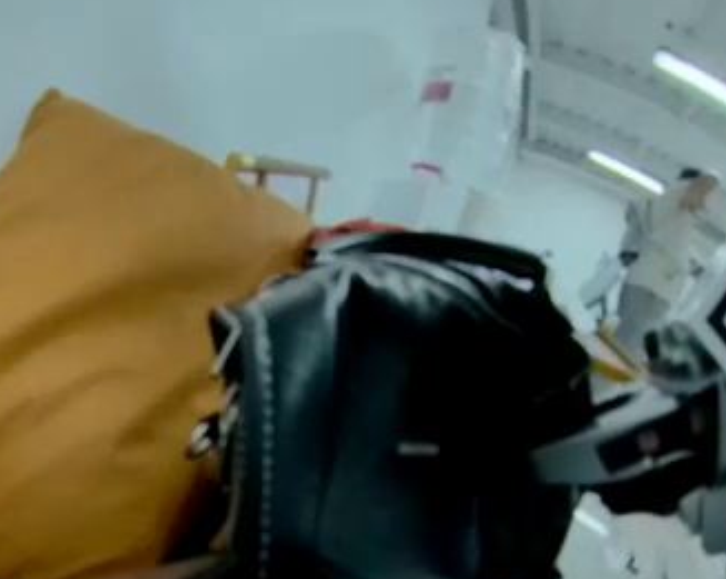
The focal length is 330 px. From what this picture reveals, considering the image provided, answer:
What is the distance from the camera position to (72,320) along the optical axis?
203 millimetres

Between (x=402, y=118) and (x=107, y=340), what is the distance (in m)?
1.050

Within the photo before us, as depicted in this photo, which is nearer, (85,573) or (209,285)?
(85,573)

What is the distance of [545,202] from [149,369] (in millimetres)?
6435

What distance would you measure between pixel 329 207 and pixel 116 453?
2.740 ft

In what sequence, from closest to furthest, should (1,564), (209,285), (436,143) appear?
1. (1,564)
2. (209,285)
3. (436,143)

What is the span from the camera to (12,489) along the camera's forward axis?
0.124m

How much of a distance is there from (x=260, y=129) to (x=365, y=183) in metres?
0.490

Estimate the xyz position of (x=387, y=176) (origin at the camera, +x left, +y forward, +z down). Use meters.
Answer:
(-0.079, 1.069, -0.343)

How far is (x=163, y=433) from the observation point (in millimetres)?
220

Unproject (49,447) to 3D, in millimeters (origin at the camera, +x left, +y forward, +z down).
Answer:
(226, 155, 104)

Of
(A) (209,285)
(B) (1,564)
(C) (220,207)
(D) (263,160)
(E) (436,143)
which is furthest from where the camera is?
(E) (436,143)

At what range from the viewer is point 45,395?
0.168 meters

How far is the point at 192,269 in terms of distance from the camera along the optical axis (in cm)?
30.1

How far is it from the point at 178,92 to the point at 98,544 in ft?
1.951

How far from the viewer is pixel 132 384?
220 millimetres

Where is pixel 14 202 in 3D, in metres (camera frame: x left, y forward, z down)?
(0.298, 0.208, -0.106)

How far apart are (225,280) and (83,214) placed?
6.04 inches

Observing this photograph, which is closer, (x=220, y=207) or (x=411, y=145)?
(x=220, y=207)

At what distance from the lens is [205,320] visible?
0.298 m

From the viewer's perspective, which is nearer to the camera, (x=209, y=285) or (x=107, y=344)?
(x=107, y=344)

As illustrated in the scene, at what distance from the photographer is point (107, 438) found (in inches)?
7.31

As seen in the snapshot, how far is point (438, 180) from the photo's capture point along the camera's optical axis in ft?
3.135
